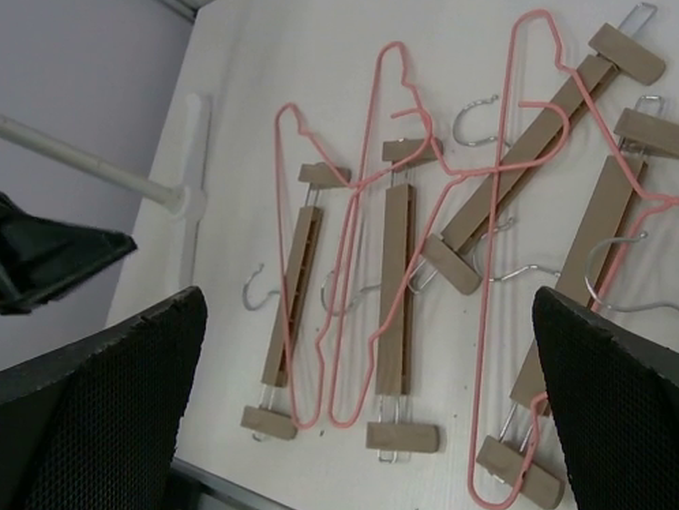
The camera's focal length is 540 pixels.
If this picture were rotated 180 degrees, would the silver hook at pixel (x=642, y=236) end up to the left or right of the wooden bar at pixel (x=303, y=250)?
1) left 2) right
1
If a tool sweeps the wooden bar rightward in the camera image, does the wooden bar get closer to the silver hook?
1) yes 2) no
1
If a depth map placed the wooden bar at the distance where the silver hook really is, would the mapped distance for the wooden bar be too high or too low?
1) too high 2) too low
2
